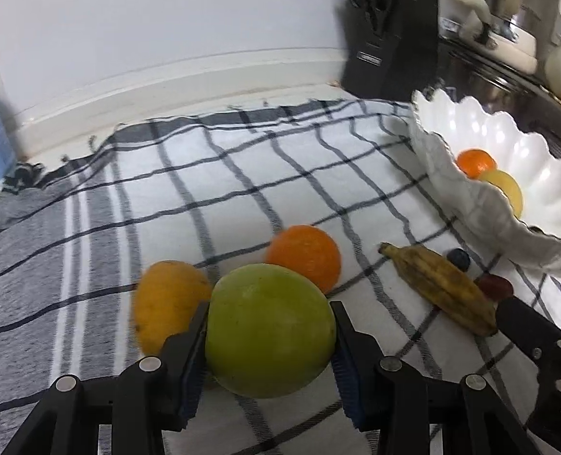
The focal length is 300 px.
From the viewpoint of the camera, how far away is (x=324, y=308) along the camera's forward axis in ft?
0.309

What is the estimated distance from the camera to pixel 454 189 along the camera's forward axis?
0.683ft

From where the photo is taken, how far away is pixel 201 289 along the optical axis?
0.146 metres

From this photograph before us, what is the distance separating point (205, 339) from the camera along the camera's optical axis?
88 millimetres

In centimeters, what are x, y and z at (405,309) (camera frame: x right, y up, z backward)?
(8.3, -5.4, -17.8)

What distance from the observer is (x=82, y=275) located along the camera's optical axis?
0.176m

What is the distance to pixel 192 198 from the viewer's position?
0.236 metres

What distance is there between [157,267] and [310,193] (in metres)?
0.145

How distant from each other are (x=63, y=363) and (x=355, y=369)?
169mm

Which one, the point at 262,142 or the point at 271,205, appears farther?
the point at 262,142

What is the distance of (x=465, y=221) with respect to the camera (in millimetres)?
221

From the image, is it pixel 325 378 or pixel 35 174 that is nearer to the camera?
pixel 325 378

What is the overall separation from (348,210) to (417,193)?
8.6 centimetres

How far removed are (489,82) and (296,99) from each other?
0.363 m

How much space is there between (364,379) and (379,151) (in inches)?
11.27

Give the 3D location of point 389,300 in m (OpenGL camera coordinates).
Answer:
(0.072, -0.048, -0.183)

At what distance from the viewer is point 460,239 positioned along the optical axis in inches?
8.96

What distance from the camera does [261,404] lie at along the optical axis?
13.4 cm

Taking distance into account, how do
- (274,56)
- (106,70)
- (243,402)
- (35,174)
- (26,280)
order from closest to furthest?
(243,402) < (26,280) < (35,174) < (106,70) < (274,56)

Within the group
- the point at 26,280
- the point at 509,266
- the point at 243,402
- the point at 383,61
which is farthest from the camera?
the point at 383,61

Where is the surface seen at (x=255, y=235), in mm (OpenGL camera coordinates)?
(-18, -6, -214)

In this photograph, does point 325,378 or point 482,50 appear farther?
point 482,50

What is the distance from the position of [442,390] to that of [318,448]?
0.088m
